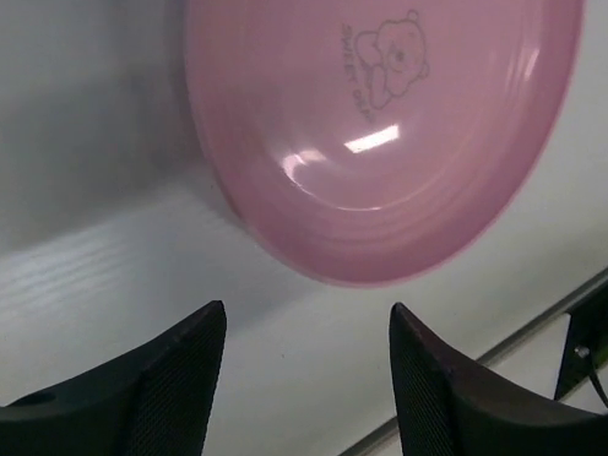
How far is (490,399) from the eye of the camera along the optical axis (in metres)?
0.074

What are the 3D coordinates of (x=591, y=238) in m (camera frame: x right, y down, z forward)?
(0.232, 0.008, 0.378)

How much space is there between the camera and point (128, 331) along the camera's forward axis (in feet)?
0.640

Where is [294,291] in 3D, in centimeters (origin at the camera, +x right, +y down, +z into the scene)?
(-0.4, 3.1, 23.4)

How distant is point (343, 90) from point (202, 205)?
2.99 inches

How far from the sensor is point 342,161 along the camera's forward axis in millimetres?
217

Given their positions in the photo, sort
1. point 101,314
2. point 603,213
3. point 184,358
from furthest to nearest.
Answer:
point 603,213, point 101,314, point 184,358

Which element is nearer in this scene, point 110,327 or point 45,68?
point 45,68

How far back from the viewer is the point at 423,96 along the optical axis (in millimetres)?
229

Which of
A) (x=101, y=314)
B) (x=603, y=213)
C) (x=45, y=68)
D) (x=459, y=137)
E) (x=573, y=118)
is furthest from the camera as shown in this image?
(x=603, y=213)

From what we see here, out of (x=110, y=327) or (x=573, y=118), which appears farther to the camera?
(x=573, y=118)

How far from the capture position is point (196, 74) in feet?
0.525

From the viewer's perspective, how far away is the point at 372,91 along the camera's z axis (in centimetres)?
21.3

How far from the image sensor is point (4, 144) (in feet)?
0.502

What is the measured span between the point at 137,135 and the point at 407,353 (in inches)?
4.74

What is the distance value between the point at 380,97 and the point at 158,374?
164 mm

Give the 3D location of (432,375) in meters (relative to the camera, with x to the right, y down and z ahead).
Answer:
(0.024, 0.028, 0.087)

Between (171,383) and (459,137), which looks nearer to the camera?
(171,383)

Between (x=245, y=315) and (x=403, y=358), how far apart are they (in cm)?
12.0

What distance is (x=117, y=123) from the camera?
0.551 feet

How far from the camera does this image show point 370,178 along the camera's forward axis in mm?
229

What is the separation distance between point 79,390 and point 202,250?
12.1 cm

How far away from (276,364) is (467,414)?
7.39 inches
